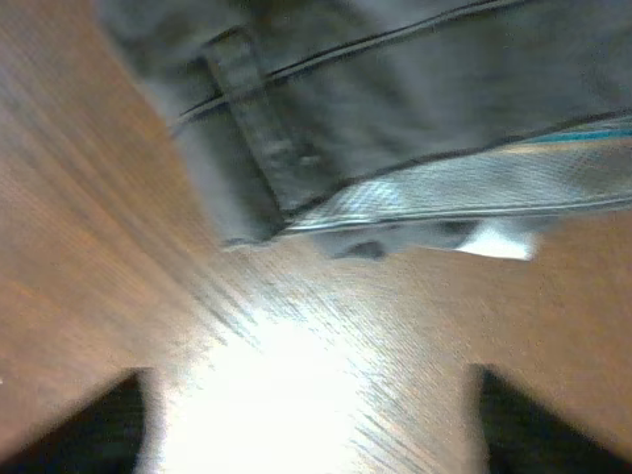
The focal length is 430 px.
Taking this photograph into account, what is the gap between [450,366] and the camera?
0.232 m

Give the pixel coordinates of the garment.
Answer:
[419,120]

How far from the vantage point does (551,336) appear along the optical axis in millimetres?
222

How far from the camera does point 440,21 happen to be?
0.411 feet

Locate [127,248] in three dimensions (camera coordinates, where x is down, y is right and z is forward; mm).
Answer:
(5, -84, 188)

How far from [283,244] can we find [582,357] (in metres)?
0.177

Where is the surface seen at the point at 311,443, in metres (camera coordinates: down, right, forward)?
(0.128, -0.003, 0.264)

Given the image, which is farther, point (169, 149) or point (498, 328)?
point (498, 328)

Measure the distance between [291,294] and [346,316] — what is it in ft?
0.100

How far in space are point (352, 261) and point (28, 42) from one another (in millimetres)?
147

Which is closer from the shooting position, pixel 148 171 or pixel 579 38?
pixel 579 38

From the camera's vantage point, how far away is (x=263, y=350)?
0.222 meters

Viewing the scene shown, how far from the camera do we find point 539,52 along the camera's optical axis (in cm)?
12.5

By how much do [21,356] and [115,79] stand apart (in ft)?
0.525

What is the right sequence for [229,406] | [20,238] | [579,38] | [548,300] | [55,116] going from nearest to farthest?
[579,38] < [55,116] < [20,238] < [548,300] < [229,406]

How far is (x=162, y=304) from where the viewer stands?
0.205 metres

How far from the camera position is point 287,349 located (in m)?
0.222

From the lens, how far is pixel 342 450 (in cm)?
27.0
